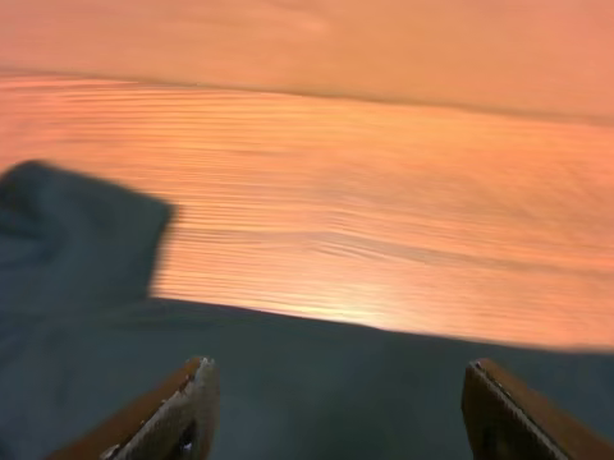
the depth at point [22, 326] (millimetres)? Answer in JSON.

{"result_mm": 321}

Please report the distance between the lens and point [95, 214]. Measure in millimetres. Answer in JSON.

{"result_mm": 363}

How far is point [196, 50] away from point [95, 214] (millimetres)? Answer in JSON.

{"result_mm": 177}

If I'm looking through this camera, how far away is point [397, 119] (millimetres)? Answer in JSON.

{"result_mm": 409}

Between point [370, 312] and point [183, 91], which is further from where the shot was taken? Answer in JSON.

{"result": "point [183, 91]"}

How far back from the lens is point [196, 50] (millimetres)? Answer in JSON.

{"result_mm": 400}

